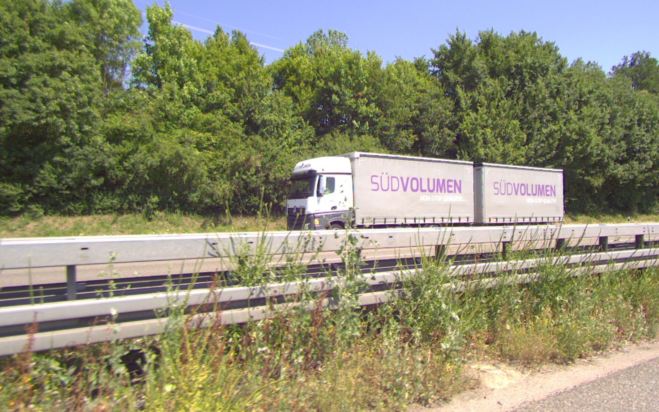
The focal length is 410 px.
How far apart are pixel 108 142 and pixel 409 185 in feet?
55.2

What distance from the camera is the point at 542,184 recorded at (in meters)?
25.9

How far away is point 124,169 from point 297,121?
1396 cm

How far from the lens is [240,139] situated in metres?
29.7

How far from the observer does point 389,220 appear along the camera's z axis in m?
19.4

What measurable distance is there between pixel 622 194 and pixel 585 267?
57412mm

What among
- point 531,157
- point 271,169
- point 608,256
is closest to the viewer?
point 608,256

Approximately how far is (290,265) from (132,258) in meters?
1.33

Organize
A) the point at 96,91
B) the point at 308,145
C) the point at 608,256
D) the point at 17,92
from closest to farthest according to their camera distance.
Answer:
the point at 608,256 < the point at 17,92 < the point at 96,91 < the point at 308,145

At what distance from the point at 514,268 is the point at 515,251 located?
106 cm

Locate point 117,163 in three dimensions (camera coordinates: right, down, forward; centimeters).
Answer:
(-1196, -231, 2304)

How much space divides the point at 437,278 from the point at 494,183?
21.3 meters

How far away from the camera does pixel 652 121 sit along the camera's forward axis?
5032 centimetres

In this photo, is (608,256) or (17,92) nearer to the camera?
(608,256)

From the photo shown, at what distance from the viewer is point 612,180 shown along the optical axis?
50.5 m

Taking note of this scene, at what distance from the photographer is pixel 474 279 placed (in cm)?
466

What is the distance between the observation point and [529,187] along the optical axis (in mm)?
25184

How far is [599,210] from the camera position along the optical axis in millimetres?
49388

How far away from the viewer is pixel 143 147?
2382 cm

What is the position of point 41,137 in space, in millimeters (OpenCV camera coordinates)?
(-15333, -3482, 21757)

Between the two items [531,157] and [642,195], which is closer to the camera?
[531,157]

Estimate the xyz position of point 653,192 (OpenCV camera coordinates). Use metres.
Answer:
(44.76, -1.85, 57.03)

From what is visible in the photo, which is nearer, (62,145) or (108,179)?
(62,145)
